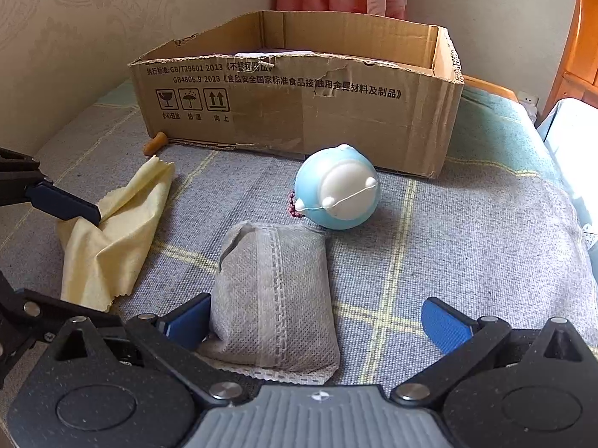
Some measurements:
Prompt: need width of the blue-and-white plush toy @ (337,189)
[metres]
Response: Roughly 0.047 metres.

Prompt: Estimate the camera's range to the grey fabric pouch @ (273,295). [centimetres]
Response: Roughly 13.7 centimetres.

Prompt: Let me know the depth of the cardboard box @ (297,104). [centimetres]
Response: Roughly 19.6 centimetres.

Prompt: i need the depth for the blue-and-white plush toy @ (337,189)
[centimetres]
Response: Roughly 15.7 centimetres.

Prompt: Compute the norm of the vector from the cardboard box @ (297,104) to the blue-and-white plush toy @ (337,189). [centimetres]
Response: Roughly 7.6 centimetres.

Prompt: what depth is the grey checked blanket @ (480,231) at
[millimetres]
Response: Roughly 186 millimetres.

